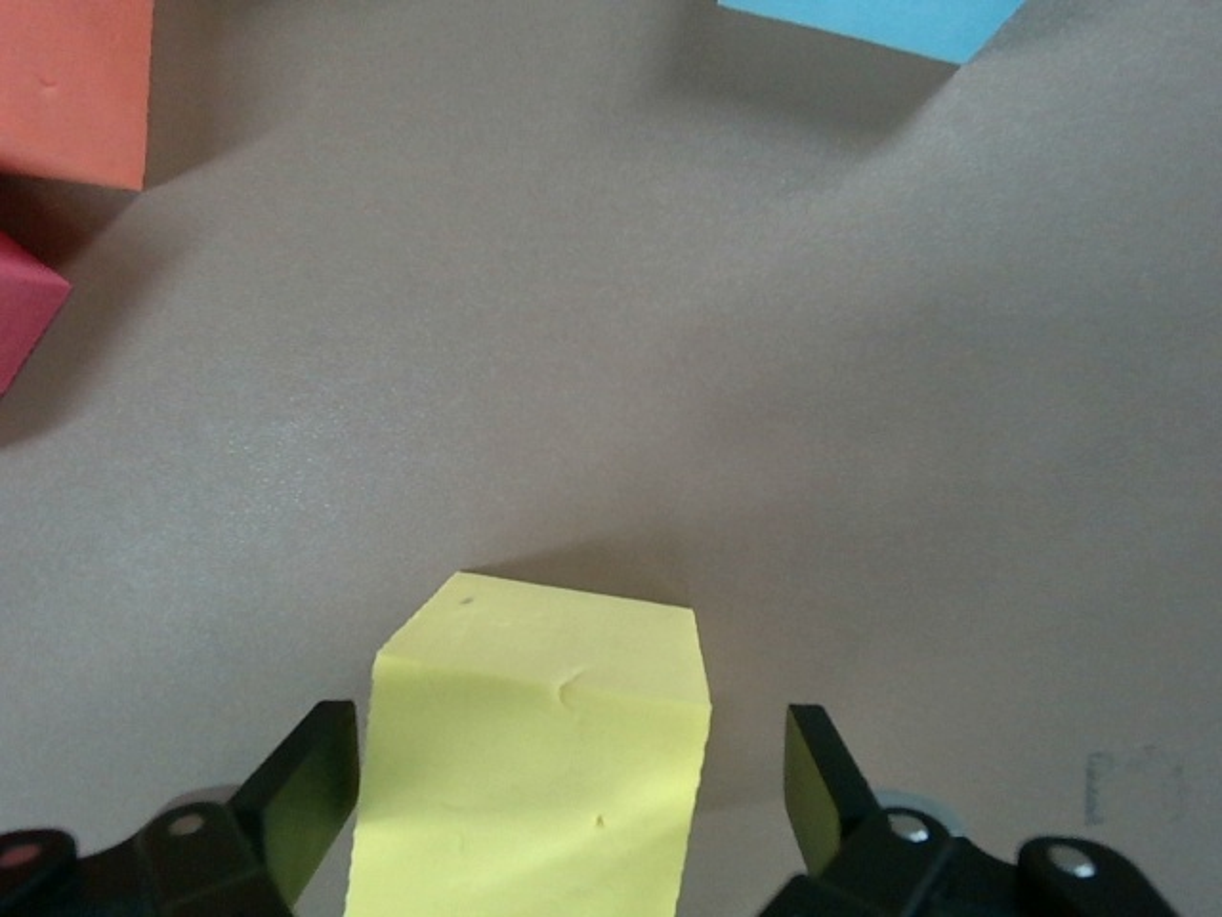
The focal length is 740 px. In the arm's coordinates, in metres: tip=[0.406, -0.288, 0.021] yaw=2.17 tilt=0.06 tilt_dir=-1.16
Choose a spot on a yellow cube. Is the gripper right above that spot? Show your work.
Yellow cube: pixel (535, 755)
Spot straight below the gripper: (570, 746)
Offset right in the image: about -0.002 m
Offset up in the image: about 0.013 m
Image right, in the arm's axes = (cos(yaw), sin(yaw)) = (cos(2.17), sin(2.17)) = (-0.564, 0.826)
Image up, in the arm's axes = (-sin(yaw), cos(yaw)) = (-0.826, -0.564)
Move = offset right * image right + offset up * image up = -0.002 * (-0.564, 0.826) + 0.013 * (-0.826, -0.564) = (-0.010, -0.009) m
New position = tip + move = (0.406, -0.288) + (-0.010, -0.009) = (0.396, -0.297) m
Length of the move = sqrt((-0.010)^2 + (-0.009)^2) = 0.013 m
Lined up (within 0.02 m)? 0.013 < 0.02, so yes
